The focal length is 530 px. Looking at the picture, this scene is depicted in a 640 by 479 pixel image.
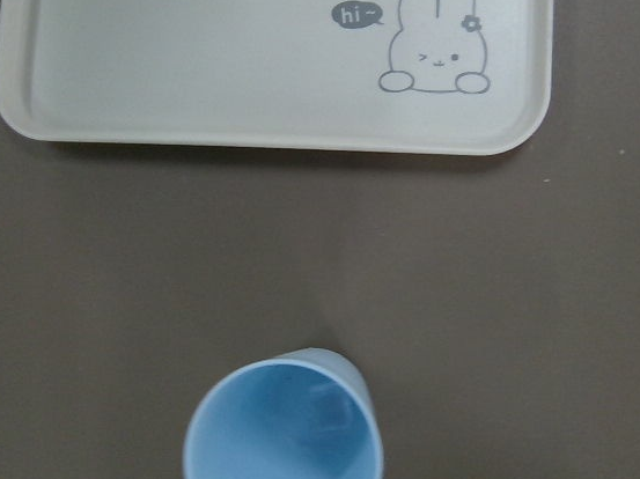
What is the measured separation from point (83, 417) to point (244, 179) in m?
0.159

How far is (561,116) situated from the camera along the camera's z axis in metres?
0.282

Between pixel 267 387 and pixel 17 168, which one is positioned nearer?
pixel 267 387

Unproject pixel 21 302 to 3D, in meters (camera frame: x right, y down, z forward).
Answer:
(-0.170, 0.036, 0.312)

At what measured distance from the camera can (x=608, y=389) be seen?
10.76 inches

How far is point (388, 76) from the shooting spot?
0.293 meters

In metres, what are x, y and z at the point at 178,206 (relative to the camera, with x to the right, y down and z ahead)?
(-0.079, -0.019, 0.304)

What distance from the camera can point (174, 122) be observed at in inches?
12.03

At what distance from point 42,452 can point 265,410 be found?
0.436ft

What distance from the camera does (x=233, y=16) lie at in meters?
0.305

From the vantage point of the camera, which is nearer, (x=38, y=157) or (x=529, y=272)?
(x=529, y=272)

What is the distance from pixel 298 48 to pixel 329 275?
0.424ft

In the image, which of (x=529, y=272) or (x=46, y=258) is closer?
(x=529, y=272)

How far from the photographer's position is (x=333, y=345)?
0.953 ft

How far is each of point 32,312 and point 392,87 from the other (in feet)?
0.785

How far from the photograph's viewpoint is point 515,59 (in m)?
0.285

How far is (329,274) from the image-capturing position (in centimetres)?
29.3

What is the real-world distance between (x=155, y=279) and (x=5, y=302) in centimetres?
9.0

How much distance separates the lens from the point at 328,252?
0.962 feet

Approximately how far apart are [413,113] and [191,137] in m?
0.124

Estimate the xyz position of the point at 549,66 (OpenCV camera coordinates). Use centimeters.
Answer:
(12.1, -9.1, 27.6)
